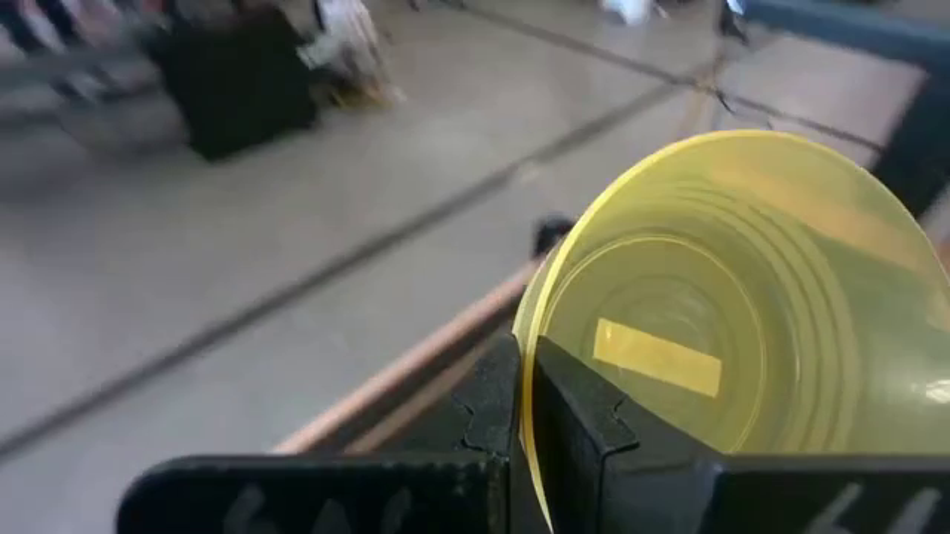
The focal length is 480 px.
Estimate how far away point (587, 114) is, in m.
2.67
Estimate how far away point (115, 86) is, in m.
2.40
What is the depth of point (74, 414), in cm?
144.1
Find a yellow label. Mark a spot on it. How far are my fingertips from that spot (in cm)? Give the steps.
Where the fingertips would meet: at (523, 356), depth ≈ 11.0 cm
Yellow label: at (655, 358), depth ≈ 15.6 cm
Forward = object depth − fingertip depth = 15.6 − 11.0 = 4.6 cm
Right of the fingertips ≈ 4.7 cm
Down from the fingertips ≈ 0.9 cm
Distance = √(forward² + right² + down²) = √(4.6² + 4.7² + 0.9²) = 6.6 cm
